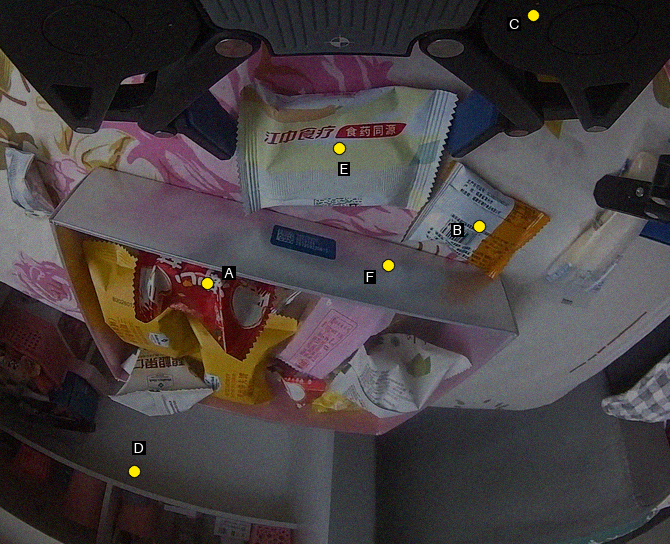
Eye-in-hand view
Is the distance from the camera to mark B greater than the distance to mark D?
No
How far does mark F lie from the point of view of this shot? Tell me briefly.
The camera is separated from mark F by 7.1 in.
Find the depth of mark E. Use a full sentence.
The distance between the camera and mark E comes out to 5.4 in.
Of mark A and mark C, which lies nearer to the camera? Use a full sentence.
In the depth comparison of mark A and mark C, the closer one is mark C.
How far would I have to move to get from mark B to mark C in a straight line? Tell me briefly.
Mark B and mark C are 5.6 in apart.
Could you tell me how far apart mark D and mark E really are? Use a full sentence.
Taking depth into account, mark D and mark E are 44.4 in apart.
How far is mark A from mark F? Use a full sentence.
As the crow flies, mark A to mark F is 3.4 in.
